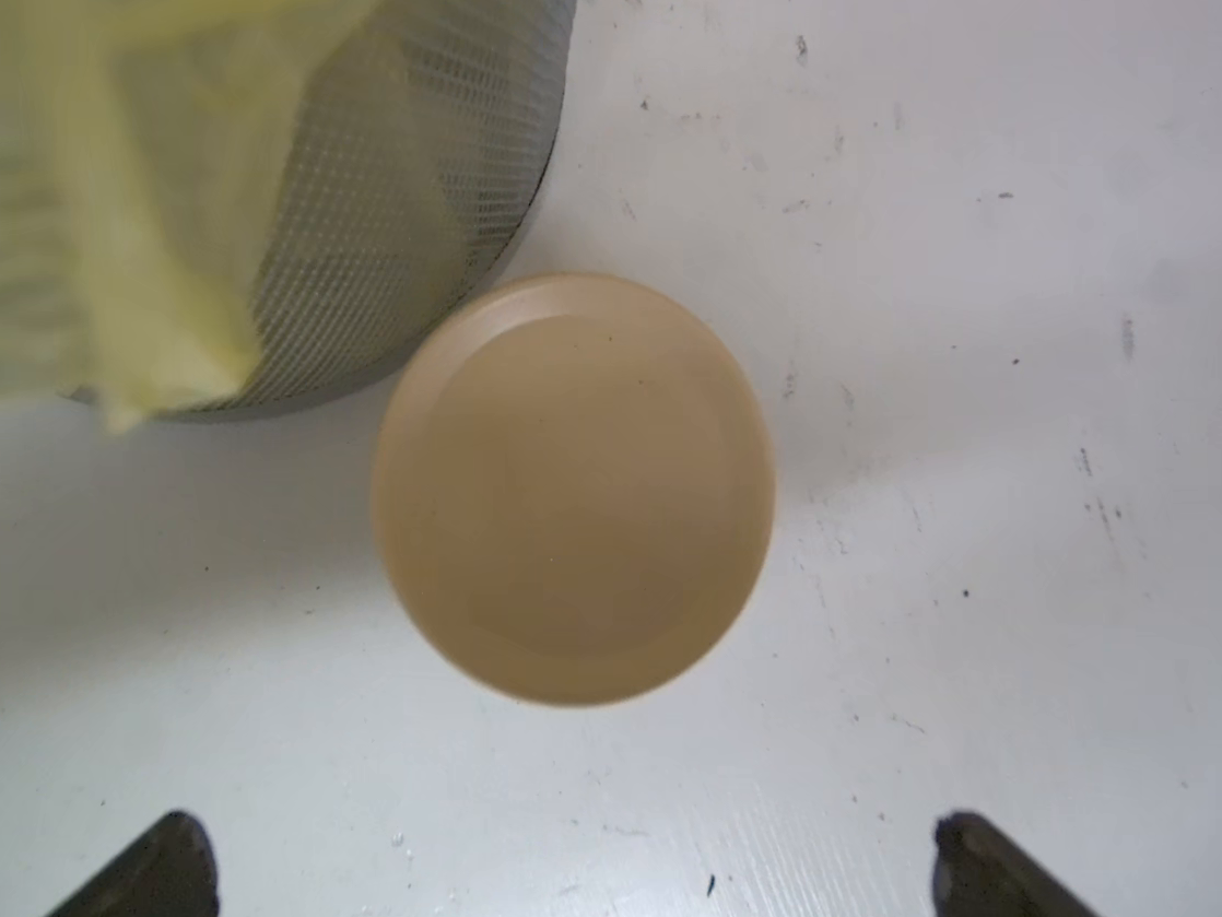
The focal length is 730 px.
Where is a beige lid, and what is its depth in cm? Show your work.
Position in the image: (574, 461)
Edges: (373, 489), (773, 489)
Apparent span = 773 - 373 = 400 px
Real span ≈ 8.0 cm
Distance from the camera = focal length * real span / apparent span = 730 * 8.0 / 400 = 14.6 cm
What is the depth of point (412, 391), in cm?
14.8
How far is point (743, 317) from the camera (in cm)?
23.5
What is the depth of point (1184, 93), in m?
0.263
